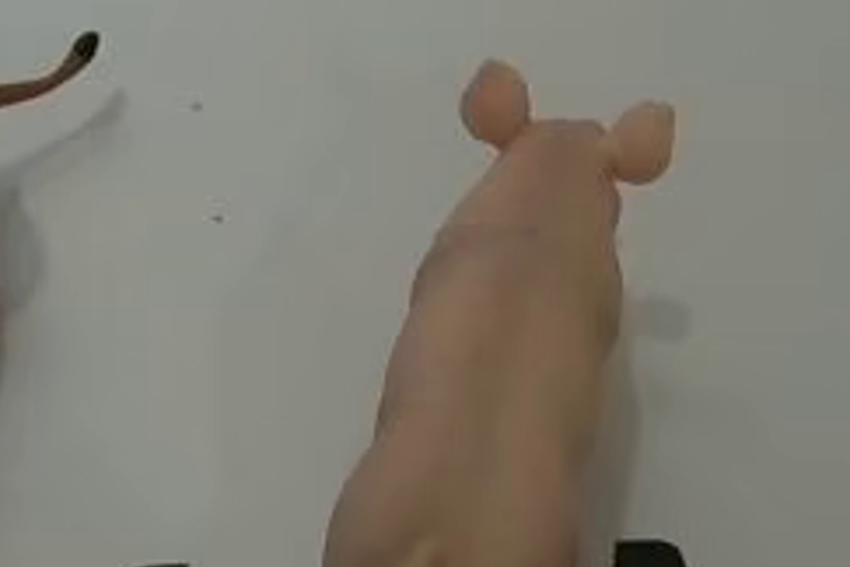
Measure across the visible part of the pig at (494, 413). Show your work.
Physical size ≈ 2.8 cm
Edges: (384, 386), (598, 439)
Apparent size = √((598 − 384)² + (439 − 386)²) = 220 px
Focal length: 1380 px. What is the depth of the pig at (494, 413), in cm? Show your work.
Depth = focal length × physical size / apparent size = 1380 × 2.8 / 220 = 17.6 cm
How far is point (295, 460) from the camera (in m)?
0.215
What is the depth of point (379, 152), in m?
0.254
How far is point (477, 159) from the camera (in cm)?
25.3
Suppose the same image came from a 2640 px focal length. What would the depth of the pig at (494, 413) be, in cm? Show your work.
Depth = focal length × physical size / apparent size = 2640 × 2.8 / 220 = 33.6 cm
